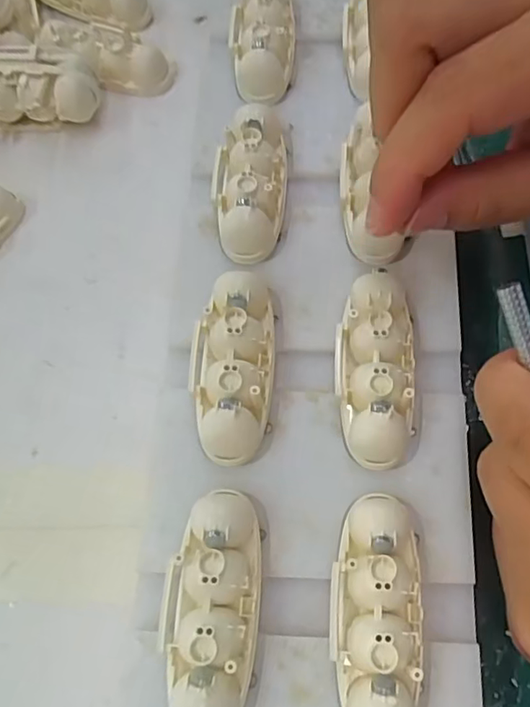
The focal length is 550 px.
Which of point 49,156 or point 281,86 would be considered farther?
point 49,156

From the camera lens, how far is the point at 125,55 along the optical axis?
266mm

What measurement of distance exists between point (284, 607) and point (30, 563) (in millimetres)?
89

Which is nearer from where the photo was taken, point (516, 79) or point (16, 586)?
point (516, 79)

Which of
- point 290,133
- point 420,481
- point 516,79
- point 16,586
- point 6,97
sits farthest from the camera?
point 6,97

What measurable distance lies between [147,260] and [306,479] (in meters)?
0.114

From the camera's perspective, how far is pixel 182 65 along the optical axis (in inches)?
10.78

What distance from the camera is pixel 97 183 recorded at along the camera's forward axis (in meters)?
0.258

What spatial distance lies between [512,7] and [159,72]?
6.89 inches

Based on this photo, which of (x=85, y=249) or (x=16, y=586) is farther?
(x=85, y=249)

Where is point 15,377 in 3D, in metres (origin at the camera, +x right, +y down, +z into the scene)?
(-0.094, 0.010, 0.220)

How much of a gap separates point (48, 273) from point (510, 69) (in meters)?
0.184

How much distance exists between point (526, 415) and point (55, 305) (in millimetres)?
183

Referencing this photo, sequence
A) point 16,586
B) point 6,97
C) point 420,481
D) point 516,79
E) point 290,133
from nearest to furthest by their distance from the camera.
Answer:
point 516,79
point 420,481
point 16,586
point 290,133
point 6,97

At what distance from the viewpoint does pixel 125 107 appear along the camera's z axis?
0.897ft

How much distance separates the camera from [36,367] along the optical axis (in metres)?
0.221

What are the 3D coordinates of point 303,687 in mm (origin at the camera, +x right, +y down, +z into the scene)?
(10, 92, 145)

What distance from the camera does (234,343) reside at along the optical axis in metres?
0.179

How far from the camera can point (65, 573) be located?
0.606ft

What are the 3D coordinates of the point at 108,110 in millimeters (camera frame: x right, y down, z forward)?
(-70, -110, 273)

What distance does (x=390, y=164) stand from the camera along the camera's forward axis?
0.147m

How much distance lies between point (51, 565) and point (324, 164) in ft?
0.572

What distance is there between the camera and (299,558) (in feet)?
0.528
